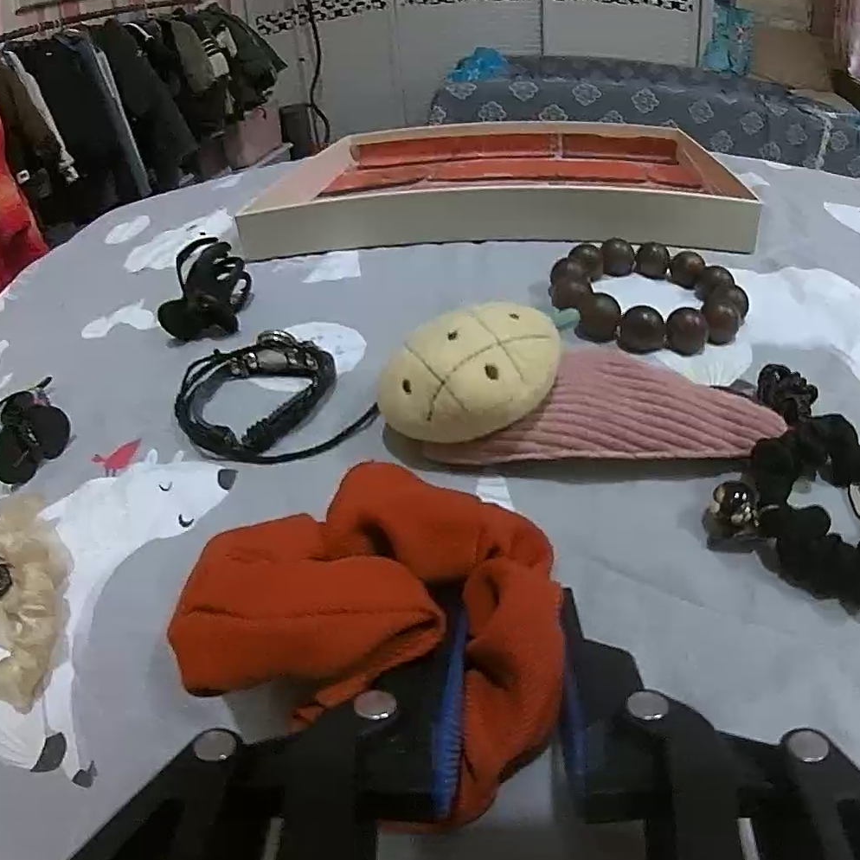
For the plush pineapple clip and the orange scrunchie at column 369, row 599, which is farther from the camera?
the plush pineapple clip
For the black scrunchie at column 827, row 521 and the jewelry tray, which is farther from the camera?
the jewelry tray
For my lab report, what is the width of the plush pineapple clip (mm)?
60 millimeters
